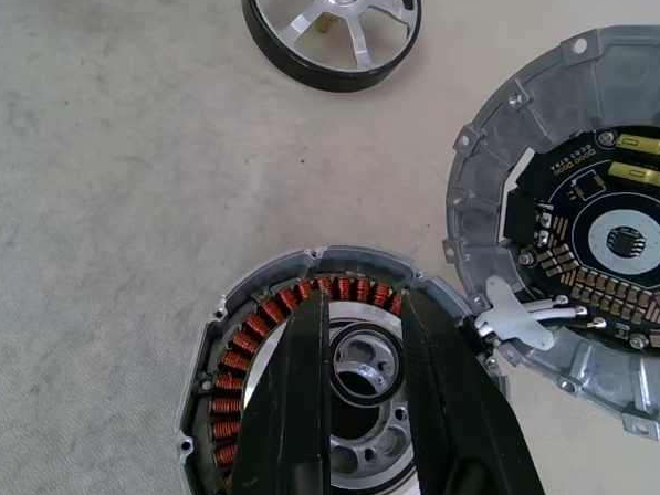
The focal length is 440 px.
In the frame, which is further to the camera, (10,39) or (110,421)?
(10,39)

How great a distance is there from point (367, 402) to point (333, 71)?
0.121 meters

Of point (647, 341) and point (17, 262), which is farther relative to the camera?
point (17, 262)

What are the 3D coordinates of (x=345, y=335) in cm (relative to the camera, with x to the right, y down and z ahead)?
(0.4, 2.0, 10.2)

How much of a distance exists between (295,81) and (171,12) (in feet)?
0.183

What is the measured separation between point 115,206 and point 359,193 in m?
0.083

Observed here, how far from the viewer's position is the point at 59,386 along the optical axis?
4.37 inches

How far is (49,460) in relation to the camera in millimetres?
105

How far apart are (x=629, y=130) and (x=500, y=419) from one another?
0.058 meters

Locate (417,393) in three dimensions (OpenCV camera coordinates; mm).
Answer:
(15, 25, 75)

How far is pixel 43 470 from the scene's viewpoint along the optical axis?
104 mm

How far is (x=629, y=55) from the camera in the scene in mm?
75

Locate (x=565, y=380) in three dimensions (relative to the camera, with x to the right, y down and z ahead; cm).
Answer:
(5.3, 3.0, 10.0)

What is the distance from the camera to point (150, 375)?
0.385 ft

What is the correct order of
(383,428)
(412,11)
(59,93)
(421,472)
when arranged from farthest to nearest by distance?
(412,11) > (59,93) > (383,428) > (421,472)

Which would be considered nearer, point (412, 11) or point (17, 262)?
point (17, 262)

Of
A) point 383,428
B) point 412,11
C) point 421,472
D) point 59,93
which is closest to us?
point 421,472

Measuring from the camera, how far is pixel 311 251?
0.113 metres

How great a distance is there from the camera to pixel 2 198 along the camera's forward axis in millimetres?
124

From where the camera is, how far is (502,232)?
0.341 ft

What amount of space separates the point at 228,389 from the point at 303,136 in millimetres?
100

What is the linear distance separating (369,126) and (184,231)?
86mm

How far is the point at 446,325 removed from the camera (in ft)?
0.274
